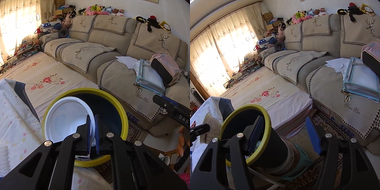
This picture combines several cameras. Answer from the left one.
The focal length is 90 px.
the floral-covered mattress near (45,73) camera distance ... 117.6 cm.
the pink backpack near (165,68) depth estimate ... 55.6 cm.
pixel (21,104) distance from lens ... 23.0 cm.
